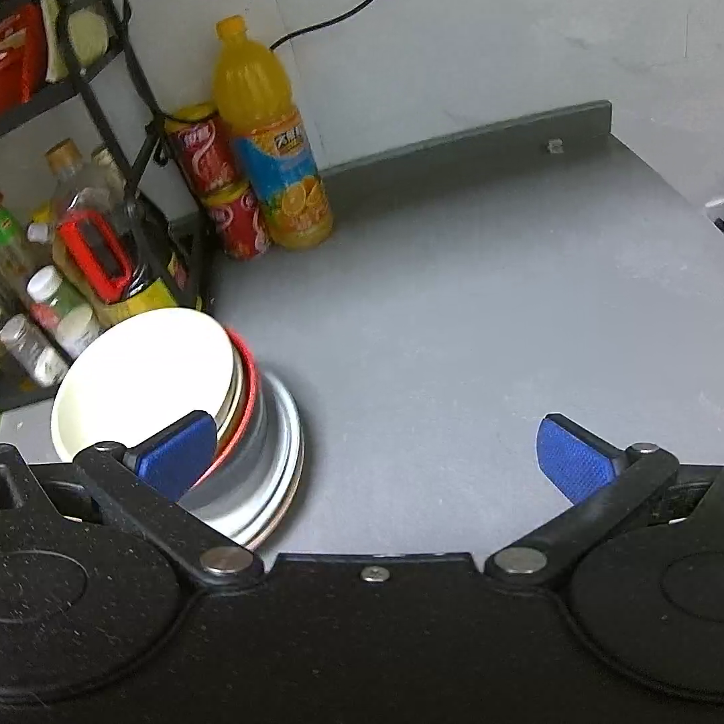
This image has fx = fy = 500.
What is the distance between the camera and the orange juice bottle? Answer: It's 46.5 cm away.
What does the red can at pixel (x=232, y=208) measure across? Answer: Probably around 5.8 cm.
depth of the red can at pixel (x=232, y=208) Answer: The red can at pixel (x=232, y=208) sits about 56.7 cm away.
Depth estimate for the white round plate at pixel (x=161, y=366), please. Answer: Maybe 35.4 cm.
